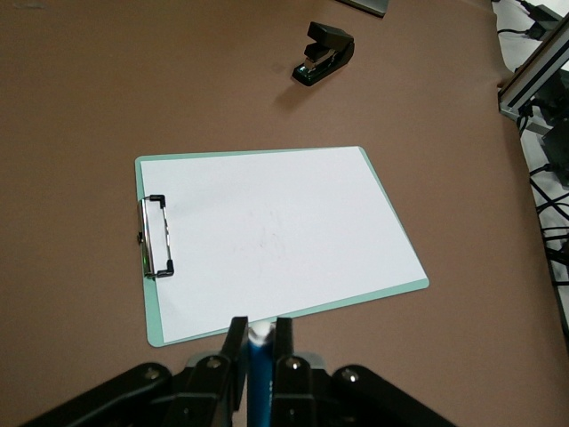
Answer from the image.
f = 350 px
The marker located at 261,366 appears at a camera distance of 6 inches.
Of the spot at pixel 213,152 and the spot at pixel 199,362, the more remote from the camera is the spot at pixel 213,152.
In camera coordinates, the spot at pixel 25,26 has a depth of 19 inches.
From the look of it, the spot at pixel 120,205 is 14 inches from the camera.
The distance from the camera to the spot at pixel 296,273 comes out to 15 inches.
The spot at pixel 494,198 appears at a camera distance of 20 inches.
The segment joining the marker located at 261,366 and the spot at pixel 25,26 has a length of 23 inches.
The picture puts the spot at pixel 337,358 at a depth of 13 inches.
